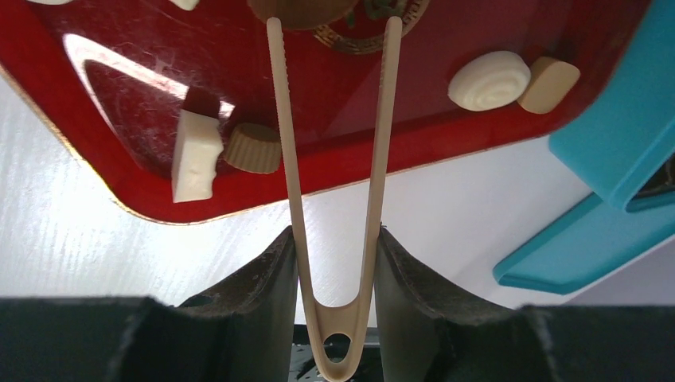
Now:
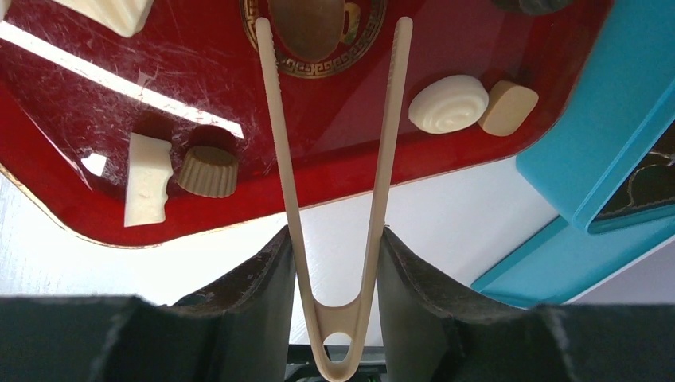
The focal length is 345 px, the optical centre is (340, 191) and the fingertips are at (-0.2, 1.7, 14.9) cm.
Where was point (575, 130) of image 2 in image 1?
[616, 107]
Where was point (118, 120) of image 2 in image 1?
[168, 97]
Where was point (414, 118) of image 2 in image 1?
[454, 95]
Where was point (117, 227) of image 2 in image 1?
[165, 203]
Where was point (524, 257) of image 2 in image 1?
[552, 238]
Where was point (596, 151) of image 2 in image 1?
[639, 127]
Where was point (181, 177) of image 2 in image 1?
[228, 154]
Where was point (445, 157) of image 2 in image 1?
[481, 135]
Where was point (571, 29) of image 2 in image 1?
[615, 2]
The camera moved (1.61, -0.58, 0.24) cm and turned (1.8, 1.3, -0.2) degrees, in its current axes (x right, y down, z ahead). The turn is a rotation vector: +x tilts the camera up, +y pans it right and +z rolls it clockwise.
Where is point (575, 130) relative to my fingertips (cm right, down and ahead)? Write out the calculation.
Same point in image 1: (616, 107)
Lens distortion: small
Without the rotation = (616, 107) rotated by (-1.8, -1.3, 0.2) degrees = (602, 121)
Disparity in x = 602 - 575 = 27 px
Pixels from centre = 602 - 340 = 262 px
Depth = (focal length * move right - pixels from centre * move ahead) / disparity = (345 * 1.61 - 262 * 0.24) / 27 = (555.45 - 62.88) / 27 = 492.57 / 27 = 18.2 cm
Right of the camera ≈ 12.6 cm
Down from the camera ≈ -3.2 cm
Offset = (right, down, depth) - fingertips = (12.6, -3.2, 18.2) - (-0.2, 1.7, 14.9) = (12.8, -4.9, 3.3) cm
Would closing now pinch that exact spot? no
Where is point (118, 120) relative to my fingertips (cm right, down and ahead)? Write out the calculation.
Same point in image 1: (168, 97)
Lens distortion: small
Without the rotation = (168, 97) rotated by (-1.8, -1.3, 0.2) degrees = (160, 107)
Disparity in x = 160 - 118 = 42 px
Pixels from centre = 160 - 340 = -180 px
Depth = (focal length * move right - pixels from centre * move ahead) / disparity = (345 * 1.61 - (-180) * 0.24) / 42 = (555.45 - (-43.2)) / 42 = 598.65 / 42 = 14.3 cm
Right of the camera ≈ -9.4 cm
Down from the camera ≈ -3.0 cm
Offset = (right, down, depth) - fingertips = (-9.4, -3.0, 14.3) - (-0.2, 1.7, 14.9) = (-9.2, -4.7, -0.6) cm
Would closing now pinch that exact spot? no
